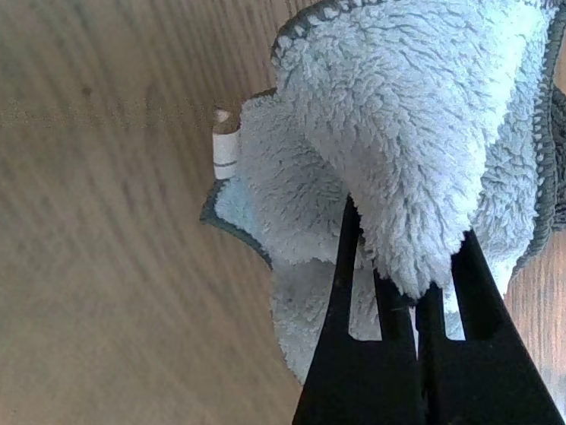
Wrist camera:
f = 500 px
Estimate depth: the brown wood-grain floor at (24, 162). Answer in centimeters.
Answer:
22.2
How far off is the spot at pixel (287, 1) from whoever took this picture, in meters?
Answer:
0.243
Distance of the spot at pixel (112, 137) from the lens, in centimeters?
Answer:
23.1
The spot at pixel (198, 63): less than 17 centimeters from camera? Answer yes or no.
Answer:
No.
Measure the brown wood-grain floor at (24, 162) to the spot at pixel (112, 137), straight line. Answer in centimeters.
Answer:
3.5
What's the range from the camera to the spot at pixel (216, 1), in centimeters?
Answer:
23.2
